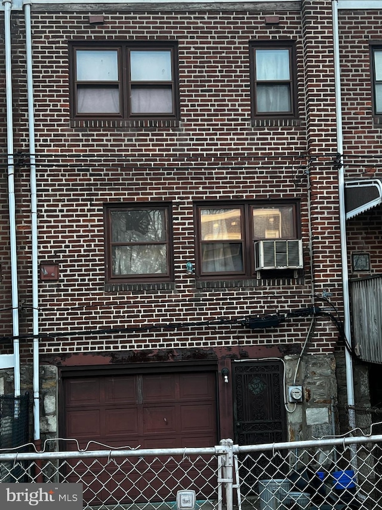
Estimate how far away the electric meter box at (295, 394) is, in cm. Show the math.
Opposite edges: (295, 385), (295, 403)
True size ≈ 29.6 cm
Apparent size = 403 − 385 = 18 px
Focal length ≈ 640 px
Depth = focal length × true size ÷ apparent size = 640 × 29.6 ÷ 18 = 1052.4 cm
